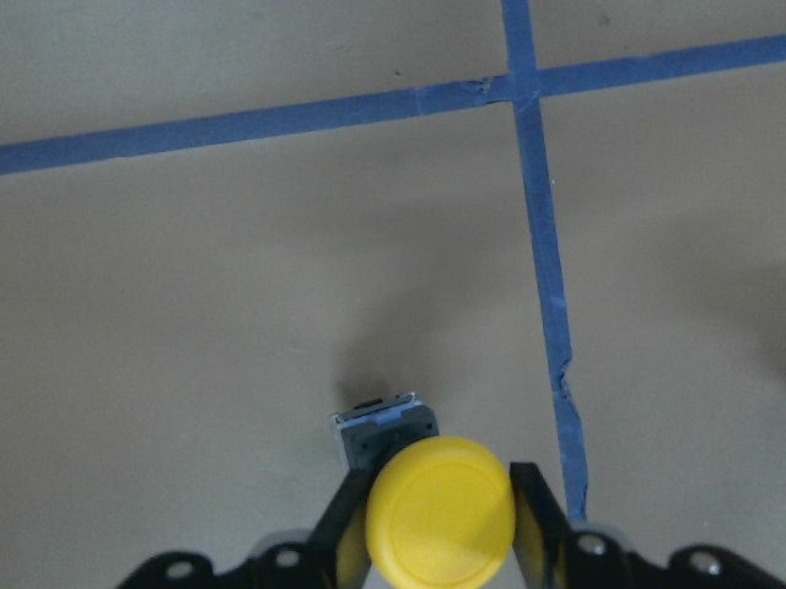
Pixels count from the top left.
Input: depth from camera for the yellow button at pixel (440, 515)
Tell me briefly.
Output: The yellow button at pixel (440, 515) appears at a camera distance of 13.9cm.
